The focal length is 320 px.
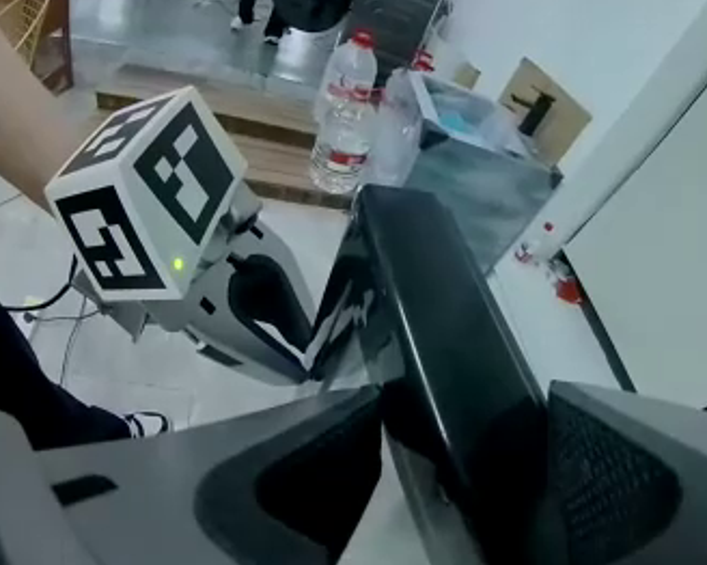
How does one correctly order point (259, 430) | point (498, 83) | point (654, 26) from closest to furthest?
point (259, 430), point (654, 26), point (498, 83)

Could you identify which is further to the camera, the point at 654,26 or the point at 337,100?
the point at 337,100

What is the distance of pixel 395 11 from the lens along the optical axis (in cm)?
160.0

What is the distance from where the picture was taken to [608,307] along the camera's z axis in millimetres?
915

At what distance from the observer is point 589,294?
0.997 meters

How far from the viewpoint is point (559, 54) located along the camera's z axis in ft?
3.001

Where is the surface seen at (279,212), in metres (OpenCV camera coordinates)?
(-0.366, -0.329, 1.607)

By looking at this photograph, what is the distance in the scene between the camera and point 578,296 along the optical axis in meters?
1.127

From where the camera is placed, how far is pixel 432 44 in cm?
178.6

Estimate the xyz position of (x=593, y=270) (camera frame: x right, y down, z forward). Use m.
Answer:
(0.871, -0.021, 0.983)

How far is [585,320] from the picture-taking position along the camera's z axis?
109.5cm

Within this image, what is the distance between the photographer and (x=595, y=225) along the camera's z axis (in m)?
0.974

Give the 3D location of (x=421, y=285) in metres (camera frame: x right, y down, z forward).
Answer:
(0.022, 0.001, 0.108)

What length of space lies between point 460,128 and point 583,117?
0.439 meters

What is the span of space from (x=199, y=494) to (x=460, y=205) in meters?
1.032

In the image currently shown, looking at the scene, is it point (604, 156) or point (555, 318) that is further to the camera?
point (555, 318)

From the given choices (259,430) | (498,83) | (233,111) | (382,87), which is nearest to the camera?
(259,430)

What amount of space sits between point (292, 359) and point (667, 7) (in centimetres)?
126.5

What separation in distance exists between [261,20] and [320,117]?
1638mm

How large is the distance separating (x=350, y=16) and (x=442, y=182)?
1.518 m

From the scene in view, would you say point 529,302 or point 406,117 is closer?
point 406,117

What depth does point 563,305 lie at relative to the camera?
1.130m

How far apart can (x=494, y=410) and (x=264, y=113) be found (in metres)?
1.929
